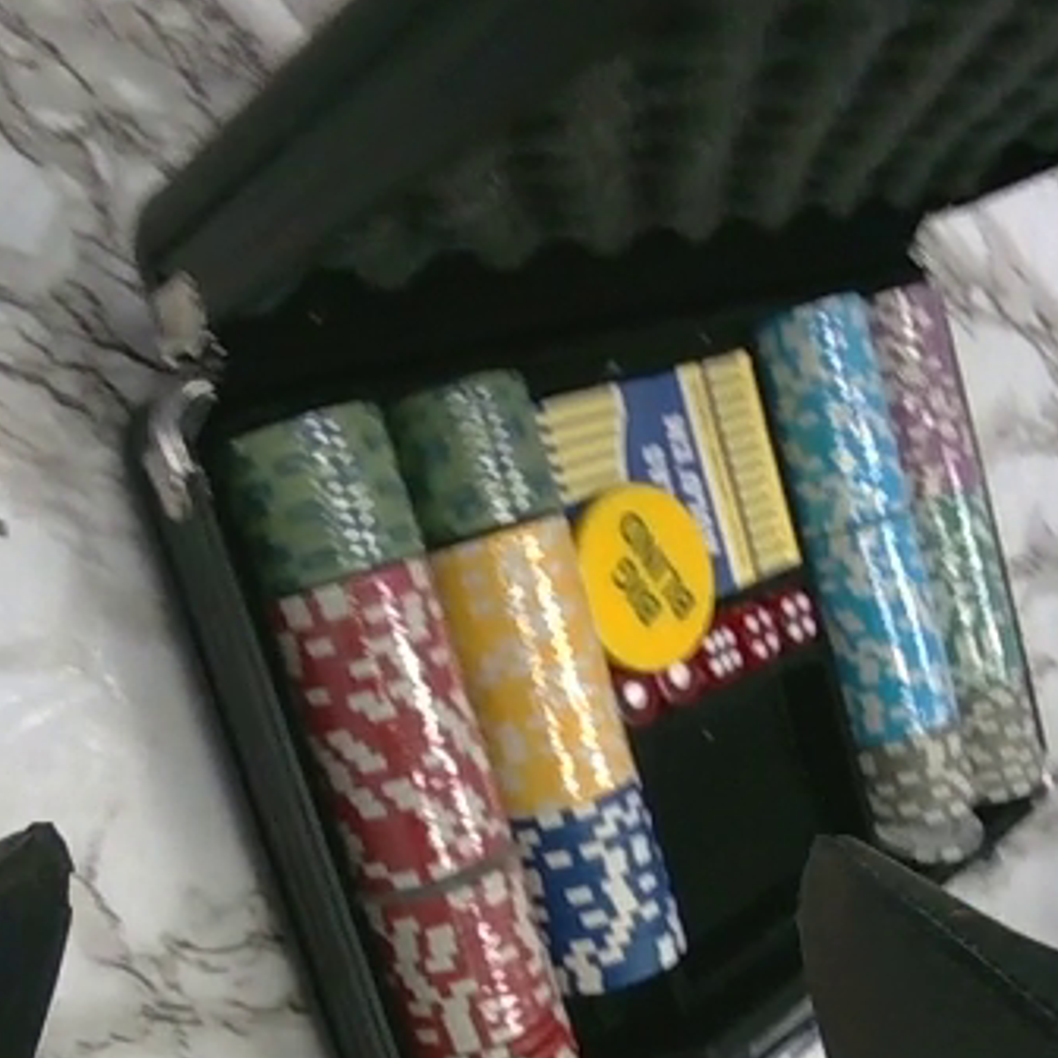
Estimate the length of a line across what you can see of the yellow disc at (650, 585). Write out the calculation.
Real size ≈ 4.9 cm
Opposite edges: (626, 486), (670, 663)
Size in the image = √((670 - 626)² + (663 - 486)²) = 182 px
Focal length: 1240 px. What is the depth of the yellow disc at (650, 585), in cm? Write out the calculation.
Distance from the camera = focal length · real size / size in the image = 1240 · 4.9 / 182 = 33.4 cm
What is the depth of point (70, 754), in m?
0.27
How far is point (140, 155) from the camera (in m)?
0.28
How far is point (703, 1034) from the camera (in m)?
0.33
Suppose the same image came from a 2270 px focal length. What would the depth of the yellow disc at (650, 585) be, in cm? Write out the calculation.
Distance from the camera = focal length · real size / size in the image = 2270 · 4.9 / 182 = 61.1 cm
